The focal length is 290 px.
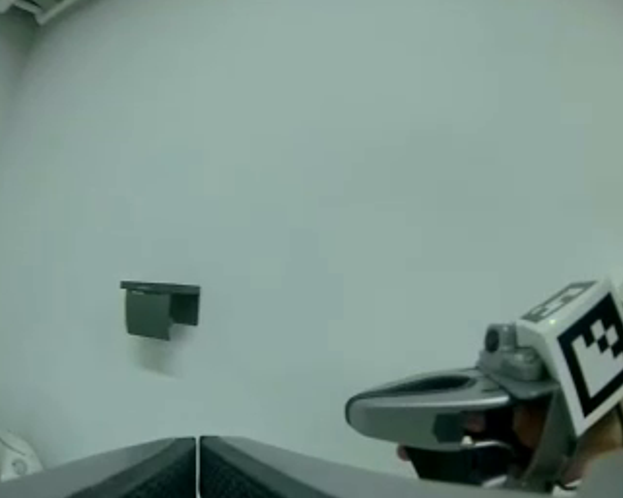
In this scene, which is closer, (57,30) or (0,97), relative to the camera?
(0,97)

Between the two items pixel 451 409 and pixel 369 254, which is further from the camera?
pixel 369 254

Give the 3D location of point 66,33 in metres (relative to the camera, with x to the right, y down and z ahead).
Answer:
(-1.059, -1.151, 0.952)

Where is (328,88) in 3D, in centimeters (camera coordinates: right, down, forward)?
(6.2, -39.6, 72.4)

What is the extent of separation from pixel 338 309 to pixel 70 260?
2.709 ft

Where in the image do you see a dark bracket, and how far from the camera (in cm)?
[162, 307], 56.2 cm

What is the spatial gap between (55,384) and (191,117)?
0.990 m

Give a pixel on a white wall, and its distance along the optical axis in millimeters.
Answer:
[344, 142], 694 millimeters

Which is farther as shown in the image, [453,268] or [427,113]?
[427,113]

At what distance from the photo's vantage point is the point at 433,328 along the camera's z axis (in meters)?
0.608

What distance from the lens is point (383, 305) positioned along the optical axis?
2.048ft

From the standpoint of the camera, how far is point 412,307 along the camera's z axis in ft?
2.030

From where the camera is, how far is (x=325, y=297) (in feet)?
2.091

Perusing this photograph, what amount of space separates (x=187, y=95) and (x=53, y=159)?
1.993 feet

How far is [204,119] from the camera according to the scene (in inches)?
29.37

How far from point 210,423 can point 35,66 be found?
1840 millimetres

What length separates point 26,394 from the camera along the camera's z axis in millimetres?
645

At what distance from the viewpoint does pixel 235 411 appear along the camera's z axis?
0.604m

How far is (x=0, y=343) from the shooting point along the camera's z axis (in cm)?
69.5
